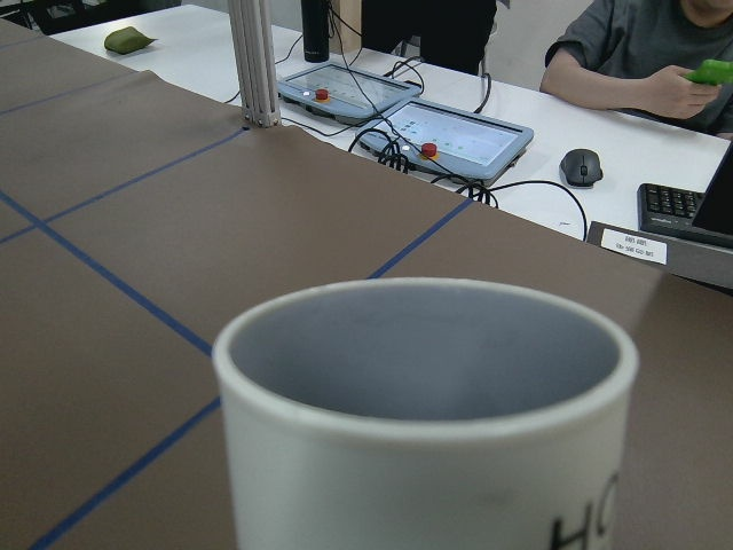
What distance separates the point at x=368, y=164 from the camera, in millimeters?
roughly 800 millimeters
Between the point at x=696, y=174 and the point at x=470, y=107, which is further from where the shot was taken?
the point at x=470, y=107
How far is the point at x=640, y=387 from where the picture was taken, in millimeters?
roughly 478 millimeters
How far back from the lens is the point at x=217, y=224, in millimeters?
roughly 676 millimeters
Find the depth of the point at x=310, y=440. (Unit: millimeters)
roughly 81 millimeters
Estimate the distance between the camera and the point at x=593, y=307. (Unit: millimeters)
roughly 559 millimeters
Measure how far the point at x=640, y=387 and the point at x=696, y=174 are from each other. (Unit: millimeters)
roughly 700 millimeters
